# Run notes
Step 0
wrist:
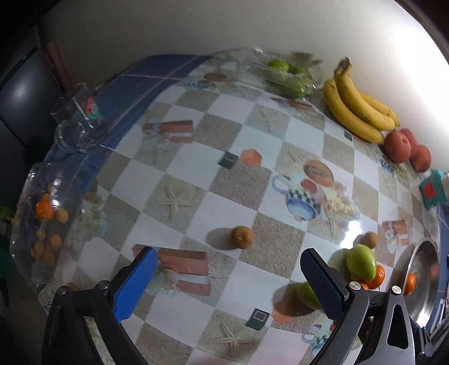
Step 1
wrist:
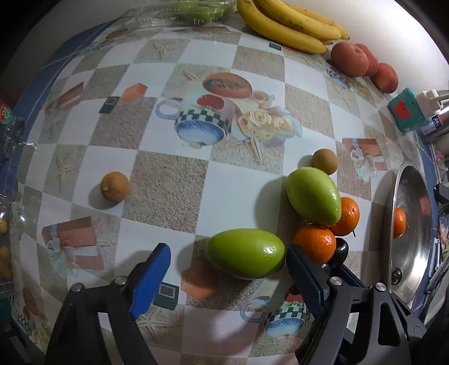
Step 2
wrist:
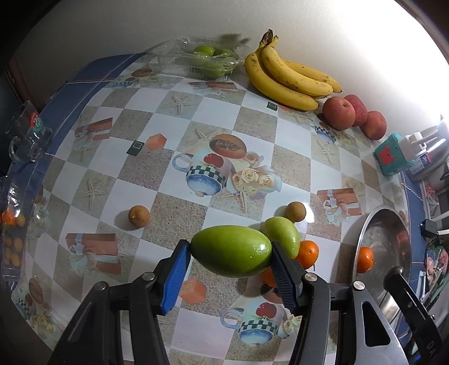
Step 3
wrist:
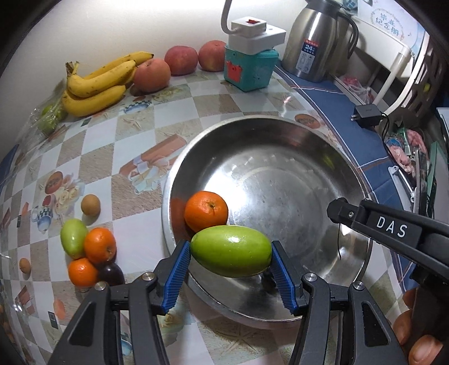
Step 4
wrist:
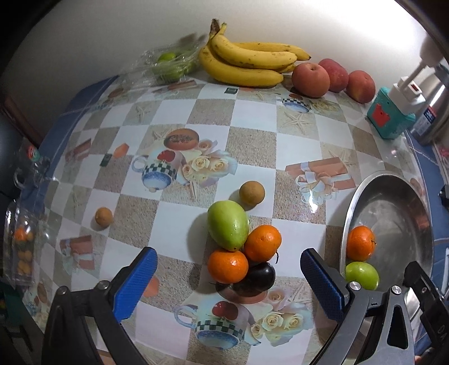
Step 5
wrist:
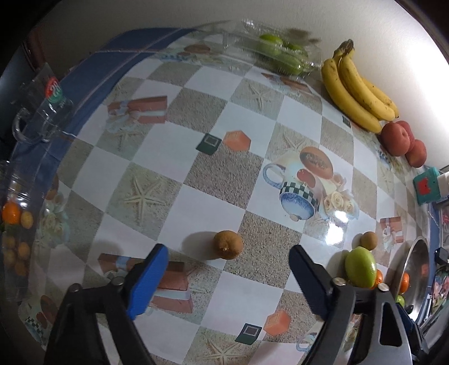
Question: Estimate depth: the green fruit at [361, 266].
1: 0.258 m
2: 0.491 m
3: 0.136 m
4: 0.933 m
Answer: 3: 0.136 m

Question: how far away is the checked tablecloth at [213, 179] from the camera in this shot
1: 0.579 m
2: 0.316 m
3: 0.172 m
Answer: 3: 0.172 m

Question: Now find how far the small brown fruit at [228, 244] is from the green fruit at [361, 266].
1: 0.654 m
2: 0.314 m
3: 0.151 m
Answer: 3: 0.151 m

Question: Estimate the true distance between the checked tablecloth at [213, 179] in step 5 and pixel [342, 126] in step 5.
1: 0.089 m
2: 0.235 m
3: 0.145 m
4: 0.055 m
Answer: 2: 0.235 m

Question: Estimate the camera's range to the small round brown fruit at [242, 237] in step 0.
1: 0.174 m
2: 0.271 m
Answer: 1: 0.174 m

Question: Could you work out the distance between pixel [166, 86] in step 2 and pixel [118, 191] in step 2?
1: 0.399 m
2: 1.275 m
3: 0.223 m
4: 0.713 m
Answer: 3: 0.223 m

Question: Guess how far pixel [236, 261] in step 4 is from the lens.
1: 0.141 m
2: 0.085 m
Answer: 1: 0.141 m

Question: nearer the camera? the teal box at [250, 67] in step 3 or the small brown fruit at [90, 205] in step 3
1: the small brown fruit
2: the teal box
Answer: 1: the small brown fruit

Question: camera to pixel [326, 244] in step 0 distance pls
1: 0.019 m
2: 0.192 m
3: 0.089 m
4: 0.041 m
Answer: 2: 0.192 m

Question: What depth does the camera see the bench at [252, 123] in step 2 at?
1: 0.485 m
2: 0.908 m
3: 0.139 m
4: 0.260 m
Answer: 4: 0.260 m

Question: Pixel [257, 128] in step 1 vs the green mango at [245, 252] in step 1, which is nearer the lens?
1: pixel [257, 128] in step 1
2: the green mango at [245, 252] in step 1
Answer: 2: the green mango at [245, 252] in step 1

